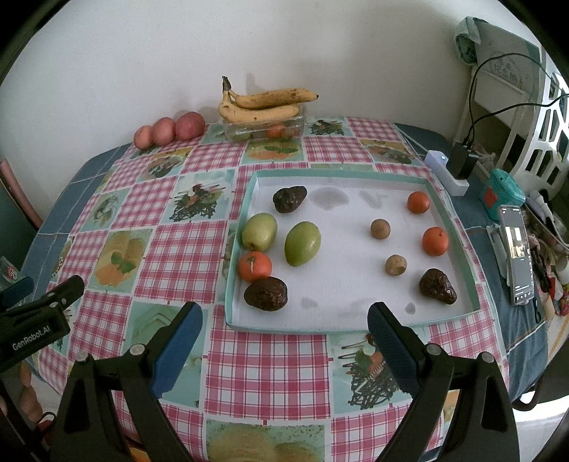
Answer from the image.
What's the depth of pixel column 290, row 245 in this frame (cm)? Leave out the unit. 24.1
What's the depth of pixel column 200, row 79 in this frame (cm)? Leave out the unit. 43.1
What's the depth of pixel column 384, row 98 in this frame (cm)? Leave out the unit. 45.4
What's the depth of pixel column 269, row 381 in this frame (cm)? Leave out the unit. 18.3
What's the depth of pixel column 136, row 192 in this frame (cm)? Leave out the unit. 37.3
